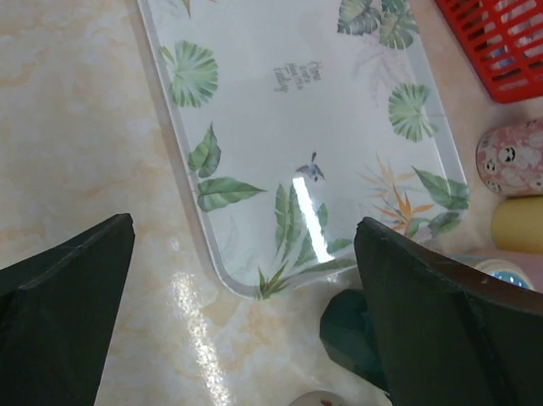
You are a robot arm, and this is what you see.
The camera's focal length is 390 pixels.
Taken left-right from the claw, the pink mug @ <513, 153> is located 30.1 cm to the right.
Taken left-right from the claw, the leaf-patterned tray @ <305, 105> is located 6.9 cm to the right.
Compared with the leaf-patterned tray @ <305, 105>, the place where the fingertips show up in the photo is lower.
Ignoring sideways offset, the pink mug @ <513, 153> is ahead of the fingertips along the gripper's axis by 21.4 cm.
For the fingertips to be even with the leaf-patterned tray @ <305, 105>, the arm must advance 25.0 cm.
